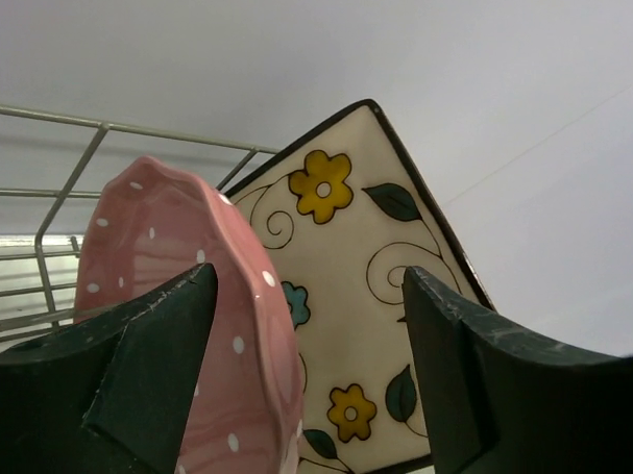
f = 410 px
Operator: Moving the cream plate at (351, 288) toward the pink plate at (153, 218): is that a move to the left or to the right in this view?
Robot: left
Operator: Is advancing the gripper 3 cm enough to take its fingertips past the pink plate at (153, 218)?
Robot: no
